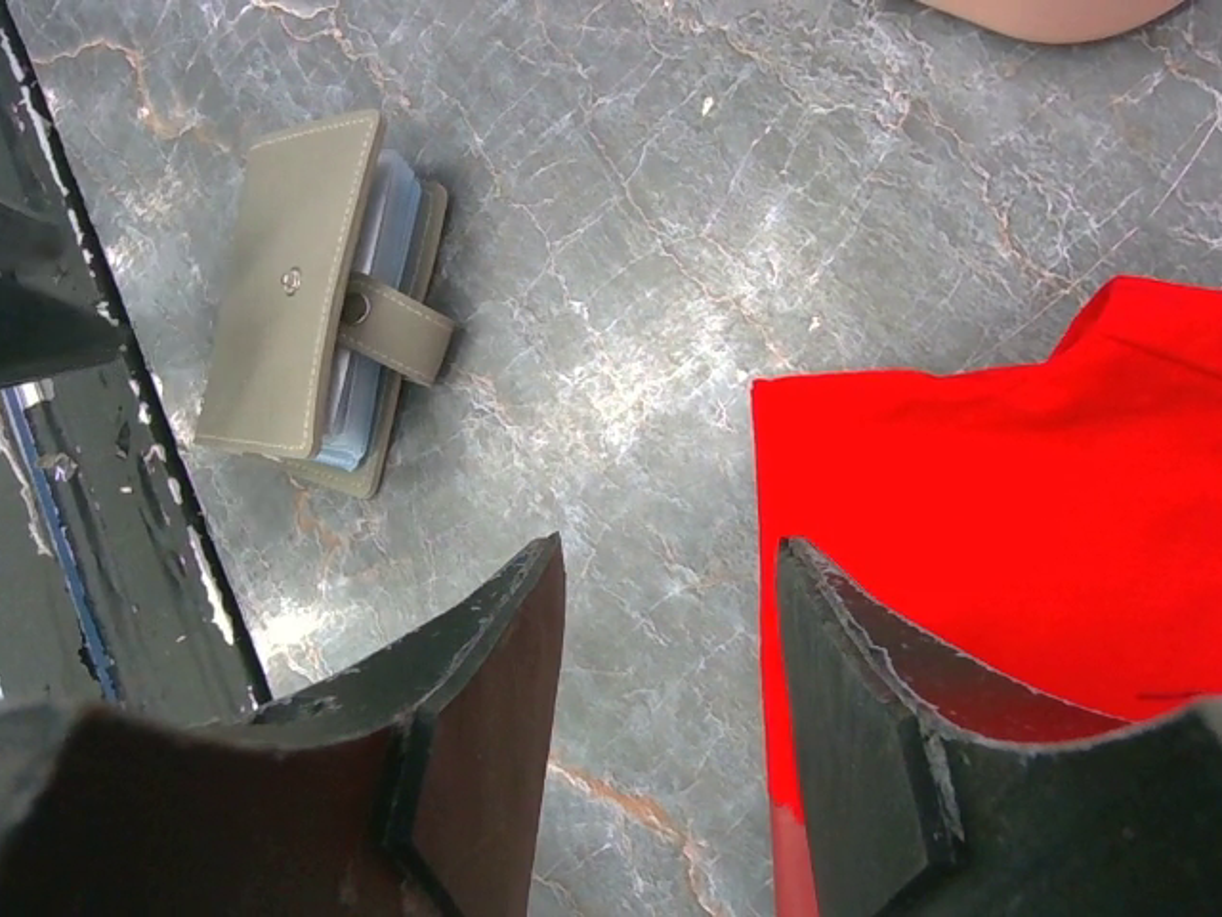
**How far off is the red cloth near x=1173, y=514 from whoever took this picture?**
17.7 cm.

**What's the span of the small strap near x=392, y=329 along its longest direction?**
3.2 cm.

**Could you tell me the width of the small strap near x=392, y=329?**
2.1 cm.

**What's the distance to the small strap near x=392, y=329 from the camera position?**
24.4 cm.

